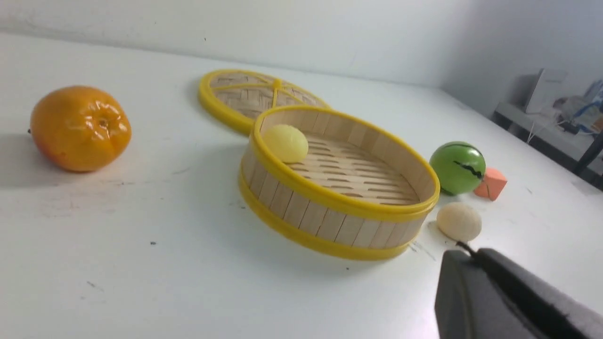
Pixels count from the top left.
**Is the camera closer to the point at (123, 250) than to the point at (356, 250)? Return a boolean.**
true

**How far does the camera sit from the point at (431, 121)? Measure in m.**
~0.912 meters

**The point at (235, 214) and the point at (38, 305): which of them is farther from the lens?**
the point at (235, 214)

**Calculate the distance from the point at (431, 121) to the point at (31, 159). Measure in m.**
~0.742 meters

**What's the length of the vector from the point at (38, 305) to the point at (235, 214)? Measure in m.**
~0.187 meters

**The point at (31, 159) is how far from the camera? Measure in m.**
~0.402 meters

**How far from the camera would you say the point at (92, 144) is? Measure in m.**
~0.379 meters

